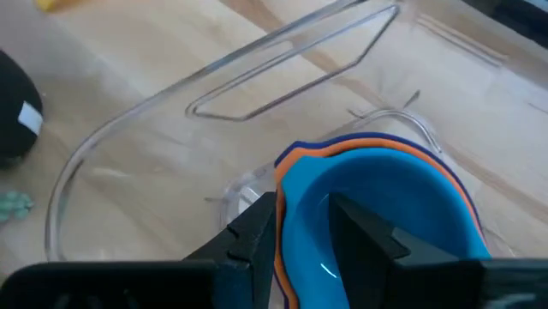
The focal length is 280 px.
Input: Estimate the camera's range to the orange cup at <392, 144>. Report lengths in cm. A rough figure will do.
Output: 10 centimetres.
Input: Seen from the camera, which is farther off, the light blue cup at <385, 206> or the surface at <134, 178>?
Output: The surface at <134, 178>.
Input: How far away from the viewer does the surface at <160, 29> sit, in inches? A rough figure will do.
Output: 8 inches.
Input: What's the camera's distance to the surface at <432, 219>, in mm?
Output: 102 millimetres.
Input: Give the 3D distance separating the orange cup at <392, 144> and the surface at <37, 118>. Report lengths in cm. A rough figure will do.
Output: 23 centimetres.
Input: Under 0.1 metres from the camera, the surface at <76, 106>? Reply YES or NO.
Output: NO.
